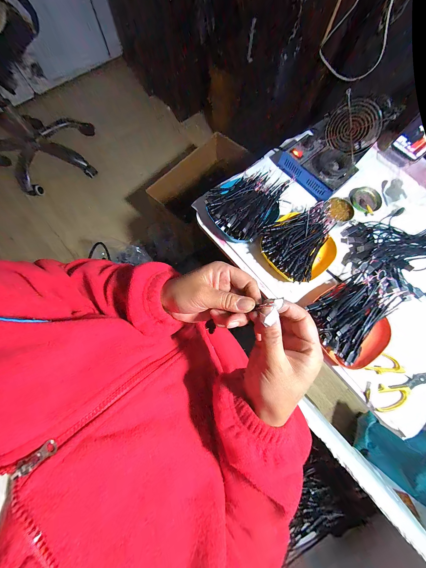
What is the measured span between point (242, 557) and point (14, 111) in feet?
5.290

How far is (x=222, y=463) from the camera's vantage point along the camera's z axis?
0.224 metres

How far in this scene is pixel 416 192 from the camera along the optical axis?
0.460 m

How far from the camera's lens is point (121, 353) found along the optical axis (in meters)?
0.229

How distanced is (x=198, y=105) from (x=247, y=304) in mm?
1266

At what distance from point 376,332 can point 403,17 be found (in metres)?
0.667

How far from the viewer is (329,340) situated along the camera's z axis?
337mm

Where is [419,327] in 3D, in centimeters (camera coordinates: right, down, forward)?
(41.4, 8.7, 38.4)

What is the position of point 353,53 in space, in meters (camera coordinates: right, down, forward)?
(0.347, -0.570, 0.479)

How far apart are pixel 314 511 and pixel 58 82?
2.183 m

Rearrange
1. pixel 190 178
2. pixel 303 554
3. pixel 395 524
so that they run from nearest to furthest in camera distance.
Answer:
1. pixel 395 524
2. pixel 303 554
3. pixel 190 178

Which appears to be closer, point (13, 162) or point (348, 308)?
point (348, 308)

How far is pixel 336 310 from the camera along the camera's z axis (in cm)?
34.3

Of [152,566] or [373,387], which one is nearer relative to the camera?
[152,566]

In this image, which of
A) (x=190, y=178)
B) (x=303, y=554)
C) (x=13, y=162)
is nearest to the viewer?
(x=303, y=554)

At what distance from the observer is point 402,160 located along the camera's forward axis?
48.5 cm

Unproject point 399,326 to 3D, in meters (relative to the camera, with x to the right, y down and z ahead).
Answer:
(0.373, 0.085, 0.383)

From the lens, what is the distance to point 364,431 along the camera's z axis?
62.5cm

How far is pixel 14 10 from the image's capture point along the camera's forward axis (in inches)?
25.32

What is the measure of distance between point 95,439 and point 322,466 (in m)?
0.522

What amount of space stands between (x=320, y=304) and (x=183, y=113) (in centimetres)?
123.2

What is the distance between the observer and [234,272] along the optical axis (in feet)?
0.730
